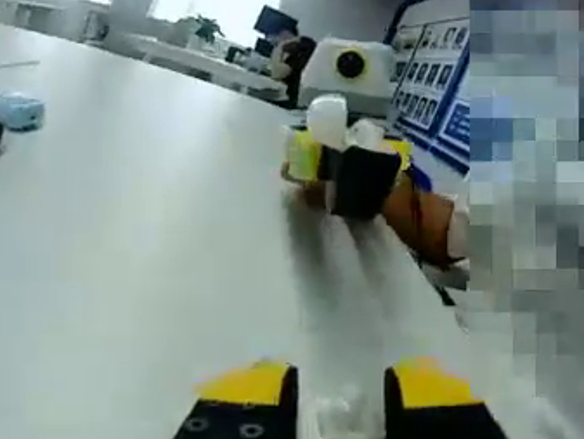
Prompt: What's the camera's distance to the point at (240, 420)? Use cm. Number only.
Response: 7.8

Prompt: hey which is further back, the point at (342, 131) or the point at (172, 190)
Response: point at (172, 190)

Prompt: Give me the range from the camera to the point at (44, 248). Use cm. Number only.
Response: 15.0

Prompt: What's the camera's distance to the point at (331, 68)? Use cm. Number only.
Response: 27.6

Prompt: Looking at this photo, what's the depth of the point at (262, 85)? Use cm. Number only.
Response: 213.2

